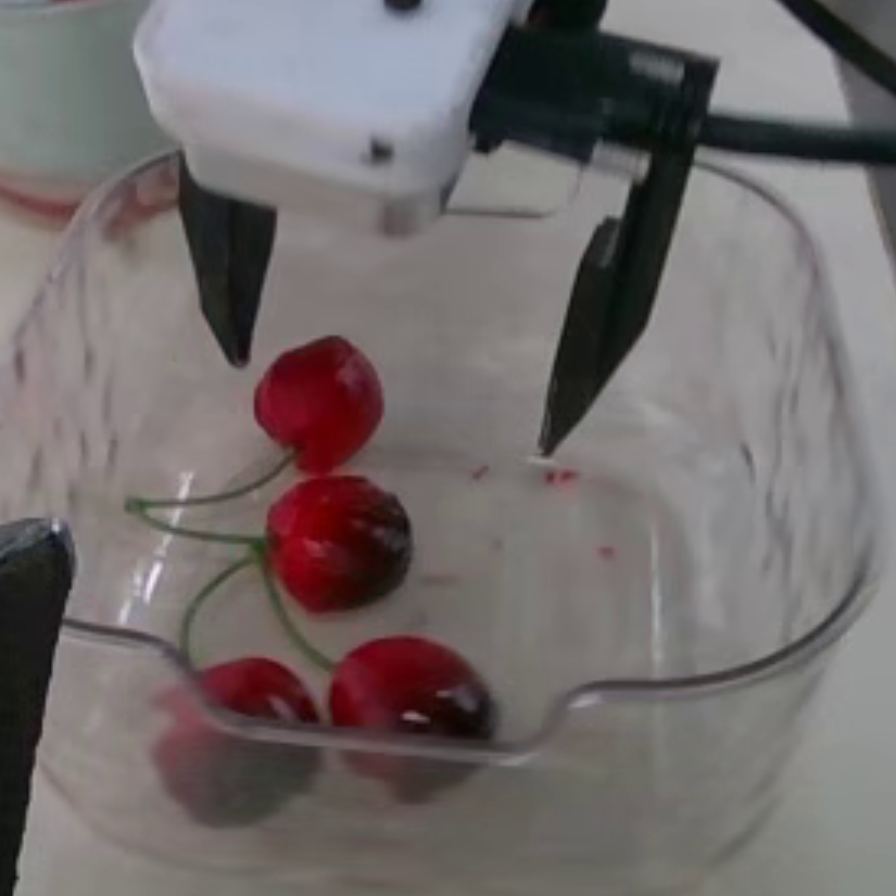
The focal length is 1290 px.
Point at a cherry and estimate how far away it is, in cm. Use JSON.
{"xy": [314, 399], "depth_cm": 29.1}
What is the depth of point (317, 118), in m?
0.163
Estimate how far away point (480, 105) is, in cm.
17.6
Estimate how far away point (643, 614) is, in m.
0.276
